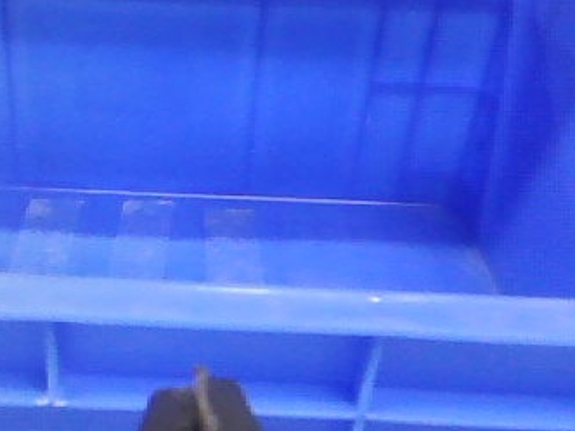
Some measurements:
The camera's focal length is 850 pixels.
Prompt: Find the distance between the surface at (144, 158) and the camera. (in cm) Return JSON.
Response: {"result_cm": 47.6}

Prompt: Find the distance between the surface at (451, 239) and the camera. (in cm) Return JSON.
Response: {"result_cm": 48.0}

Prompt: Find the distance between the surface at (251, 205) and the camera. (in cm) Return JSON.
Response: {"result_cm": 49.1}

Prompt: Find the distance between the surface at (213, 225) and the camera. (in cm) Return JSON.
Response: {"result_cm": 46.9}

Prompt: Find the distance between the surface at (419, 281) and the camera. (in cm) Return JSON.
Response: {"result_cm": 44.7}

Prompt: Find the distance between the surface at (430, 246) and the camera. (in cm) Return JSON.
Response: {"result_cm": 47.4}

